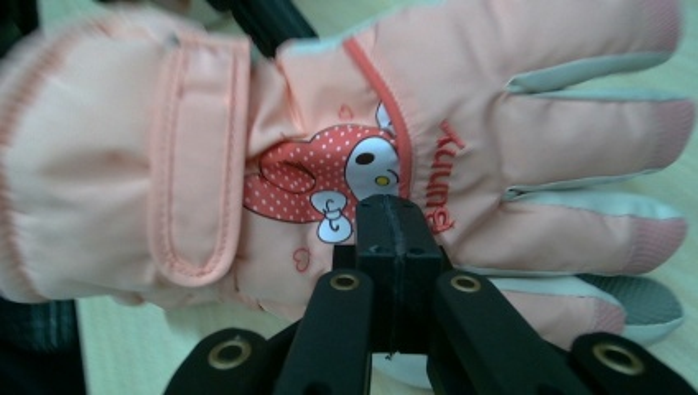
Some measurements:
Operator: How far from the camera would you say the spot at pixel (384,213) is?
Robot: 9.1 cm.
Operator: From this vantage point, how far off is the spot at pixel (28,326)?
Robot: 24.5 cm.
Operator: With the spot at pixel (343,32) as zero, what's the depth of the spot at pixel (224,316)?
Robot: -10.8 cm.
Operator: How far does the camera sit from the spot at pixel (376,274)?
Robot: 7.5 cm.
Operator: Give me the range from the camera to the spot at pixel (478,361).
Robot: 5.1 cm.
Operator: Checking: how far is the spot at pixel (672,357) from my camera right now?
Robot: 11.3 cm.
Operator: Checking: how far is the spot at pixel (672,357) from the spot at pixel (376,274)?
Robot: 11.0 cm.
